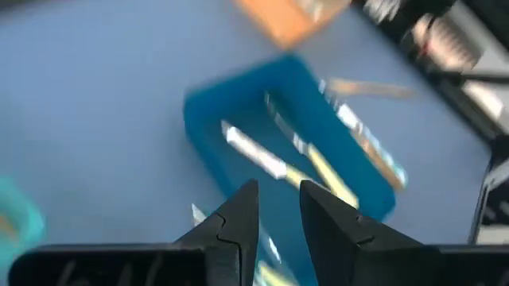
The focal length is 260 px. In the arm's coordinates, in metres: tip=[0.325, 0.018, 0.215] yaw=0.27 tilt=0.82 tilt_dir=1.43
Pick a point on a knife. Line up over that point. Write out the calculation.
Knife: at (324, 165)
Where the gripper would land: (193, 226)
Gap right in the picture ≈ 0.181 m
Gap up in the picture ≈ 0.091 m
Picture right, in the arm's axes = (cos(yaw), sin(yaw)) = (cos(0.27), sin(0.27)) = (0.964, 0.267)
Picture up, in the arm's axes = (-sin(yaw), cos(yaw)) = (-0.267, 0.964)
Move = gap right × picture right + gap up × picture up = 0.181 × (0.964, 0.267) + 0.091 × (-0.267, 0.964) = (0.150, 0.136) m
Goal = tip + move = (0.325, 0.018) + (0.150, 0.136) = (0.475, 0.154) m
Length of the move = √(0.150² + 0.136²) = 0.202 m
Lined up to begin with (within 0.02 m)? 0.202 ≥ 0.02, so no
